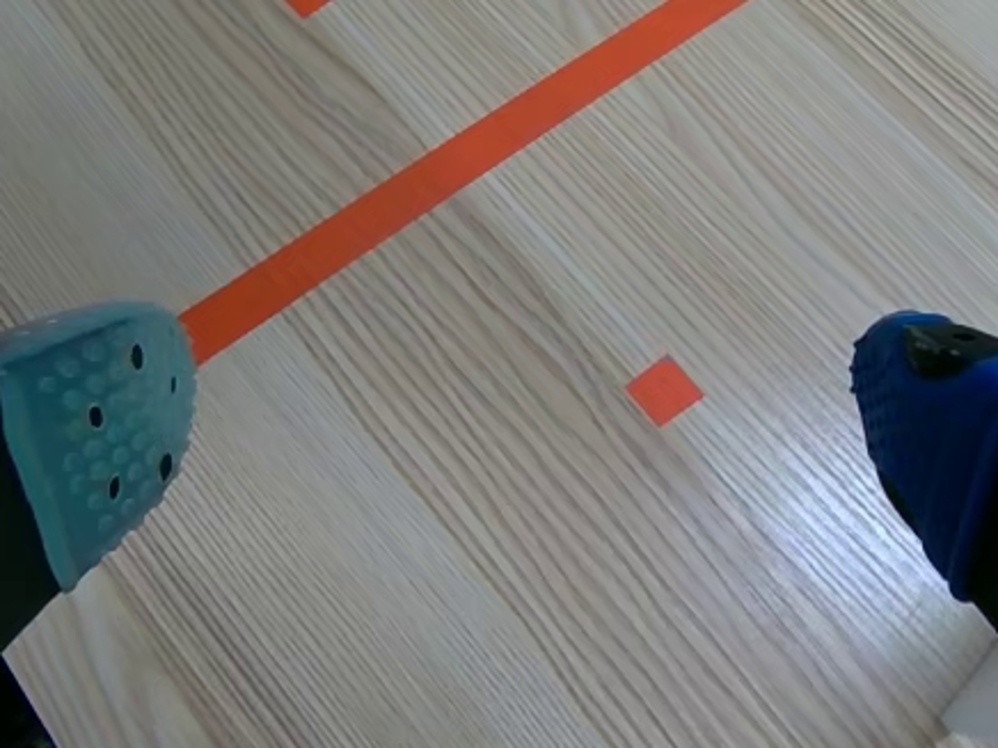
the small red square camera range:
12 inches
